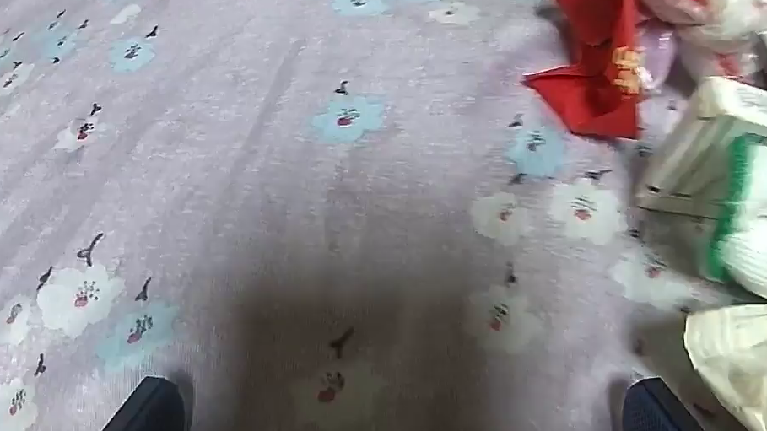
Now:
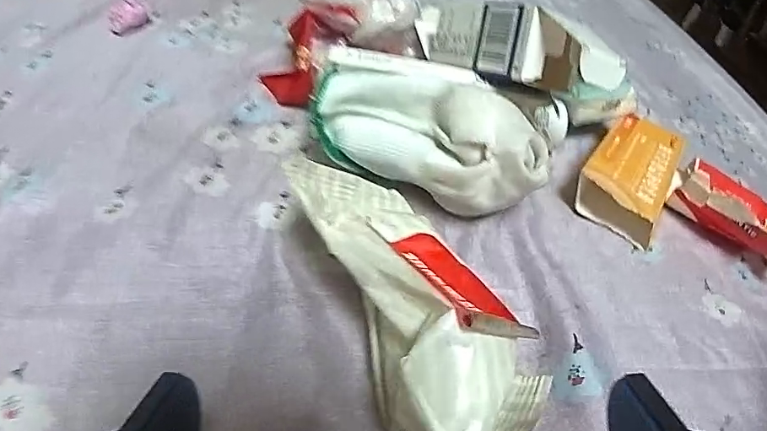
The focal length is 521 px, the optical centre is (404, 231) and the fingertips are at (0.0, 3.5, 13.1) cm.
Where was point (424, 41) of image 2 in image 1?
out of view
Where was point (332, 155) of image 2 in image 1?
[708, 269]
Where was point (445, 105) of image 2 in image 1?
out of view
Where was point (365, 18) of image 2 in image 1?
[721, 9]
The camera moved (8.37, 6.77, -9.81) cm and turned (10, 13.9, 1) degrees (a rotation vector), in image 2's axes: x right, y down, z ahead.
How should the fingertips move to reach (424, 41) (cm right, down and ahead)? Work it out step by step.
Match in image 1: out of view, so can't triangulate
Depth by eye ≈ 28.3 cm
Right of the camera ≈ 1.1 cm
Down from the camera ≈ -10.8 cm
From the fingertips = (right, down, depth) − fingertips = (1.1, -10.8, 28.3) − (0.0, 3.5, 13.1) = (1.1, -14.3, 15.2) cm
Between the fingers? no
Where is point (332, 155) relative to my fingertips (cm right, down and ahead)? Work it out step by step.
Match in image 1: (708, 269)
Lens distortion: too large to triangulate
Depth by eye ≈ 23.1 cm
Right of the camera = (x − centre x) × depth / focal length = (332 − 404) × 23.1 / 521 = -3.2 cm
Down from the camera = (y − centre y) × depth / focal length = (155 − 231) × 23.1 / 521 = -3.4 cm
From the fingertips = (right, down, depth) − fingertips = (-3.2, -3.4, 23.1) − (0.0, 3.5, 13.1) = (-3.2, -6.9, 10.0) cm
Between the fingers? no
